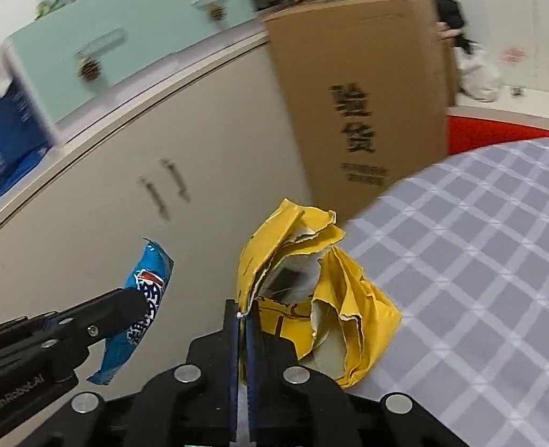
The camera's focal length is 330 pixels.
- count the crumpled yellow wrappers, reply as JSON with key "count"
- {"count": 1}
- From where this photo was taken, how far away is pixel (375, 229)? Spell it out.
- ten inches
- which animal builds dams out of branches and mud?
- Beavers do.
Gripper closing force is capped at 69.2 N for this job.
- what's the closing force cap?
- The cap is 69.2 N.
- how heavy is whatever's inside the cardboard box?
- Can't tell the weight of the contents from a photo.
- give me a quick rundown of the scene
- Black gripper parts are in the foreground, with a crumpled yellow wrapper by the fingertips and a small blue piece at the left. Behind them are a grey checked surface, a brown cardboard box with dark printing, and pale cabinets with handles.
